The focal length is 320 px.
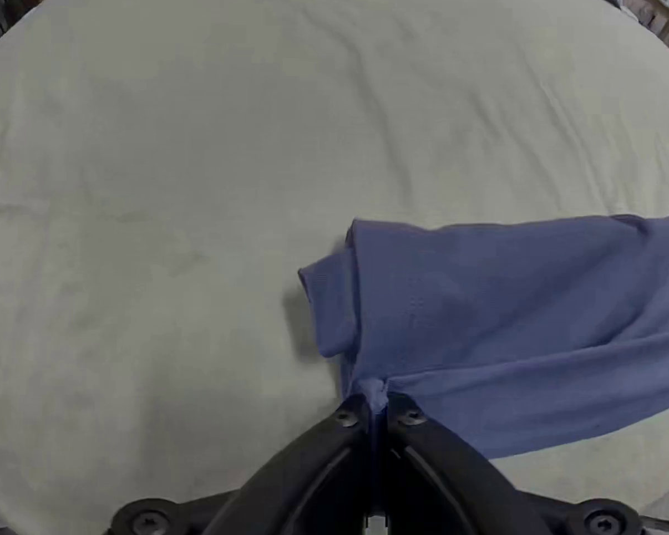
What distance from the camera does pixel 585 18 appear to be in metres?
0.356

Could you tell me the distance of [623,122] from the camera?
215 mm

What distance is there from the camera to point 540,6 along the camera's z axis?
32.4 cm

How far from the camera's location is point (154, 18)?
0.229 meters

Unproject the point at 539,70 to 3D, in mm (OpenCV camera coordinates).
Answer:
(199, -199, 228)

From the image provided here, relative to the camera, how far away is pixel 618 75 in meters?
0.254

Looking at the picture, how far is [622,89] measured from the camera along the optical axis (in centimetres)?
23.9

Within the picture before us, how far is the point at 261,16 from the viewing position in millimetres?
232

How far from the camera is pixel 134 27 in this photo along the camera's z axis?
22.5cm

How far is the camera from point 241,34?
0.741ft
